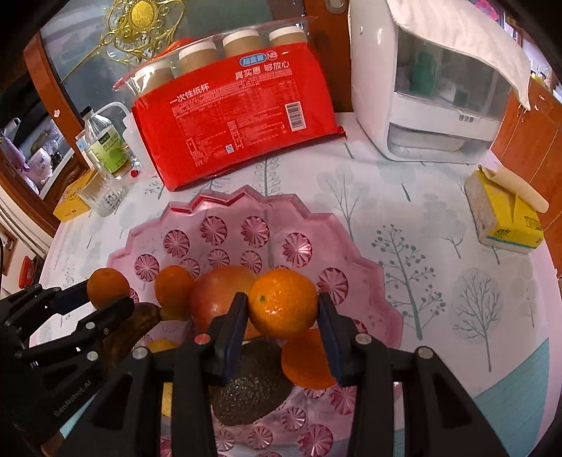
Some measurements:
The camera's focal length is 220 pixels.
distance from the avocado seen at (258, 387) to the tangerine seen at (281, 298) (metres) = 0.07
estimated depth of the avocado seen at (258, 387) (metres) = 0.12
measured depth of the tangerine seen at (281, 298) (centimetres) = 10
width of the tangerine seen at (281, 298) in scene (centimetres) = 3
